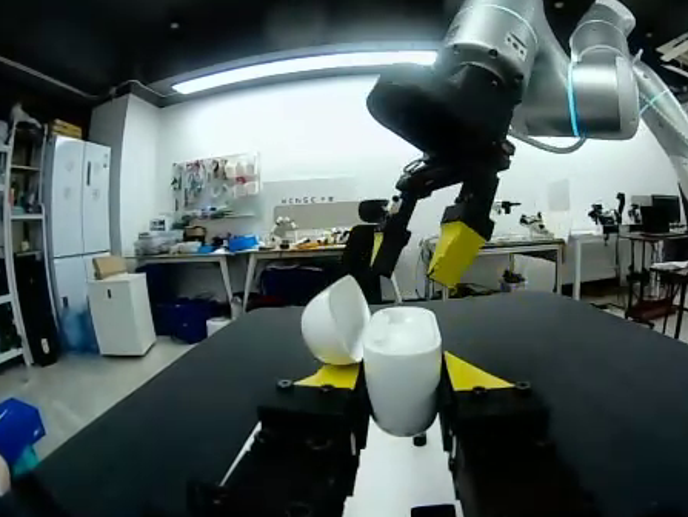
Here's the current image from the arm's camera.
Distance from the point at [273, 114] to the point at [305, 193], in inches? 37.4
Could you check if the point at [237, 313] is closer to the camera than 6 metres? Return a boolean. True
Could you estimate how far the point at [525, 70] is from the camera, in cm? 22.6
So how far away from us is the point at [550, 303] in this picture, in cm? 54.6
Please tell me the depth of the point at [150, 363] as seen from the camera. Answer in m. 2.080
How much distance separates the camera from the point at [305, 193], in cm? 312.8
